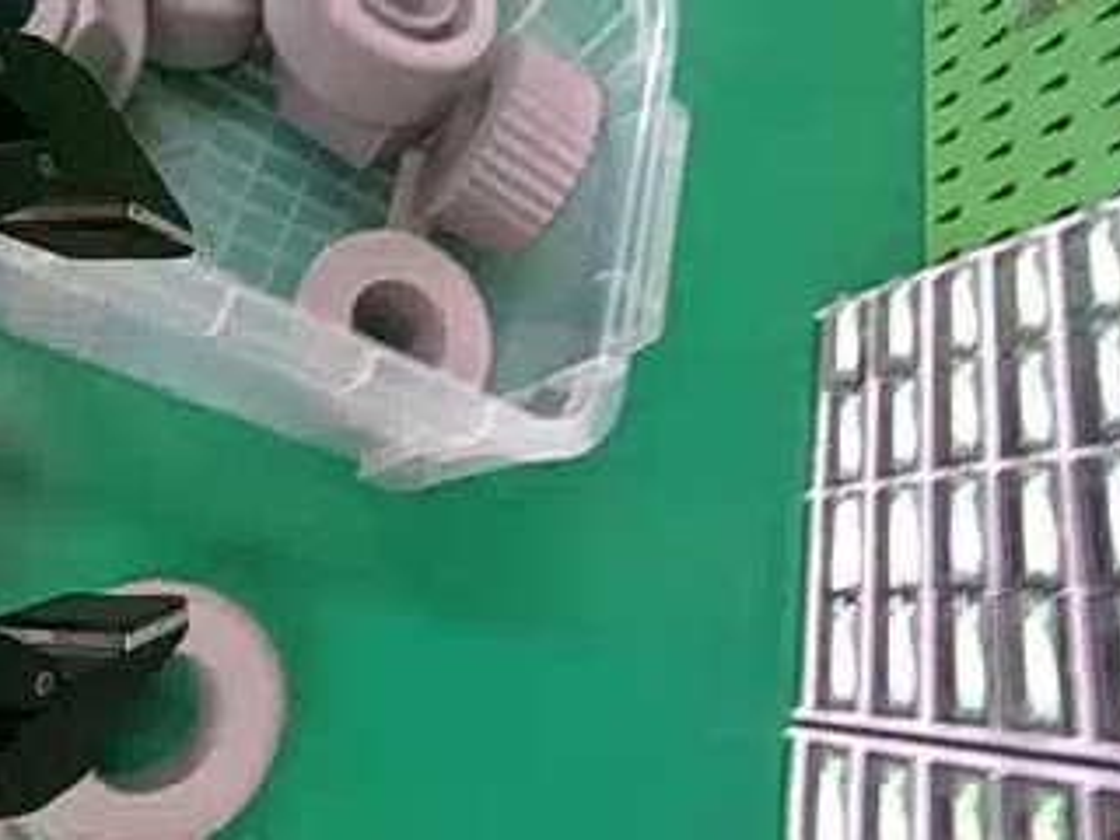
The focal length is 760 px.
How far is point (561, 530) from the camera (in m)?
0.452
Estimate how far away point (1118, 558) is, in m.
0.392
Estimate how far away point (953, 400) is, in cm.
50.6
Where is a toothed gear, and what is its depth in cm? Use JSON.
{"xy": [512, 148], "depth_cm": 36.2}
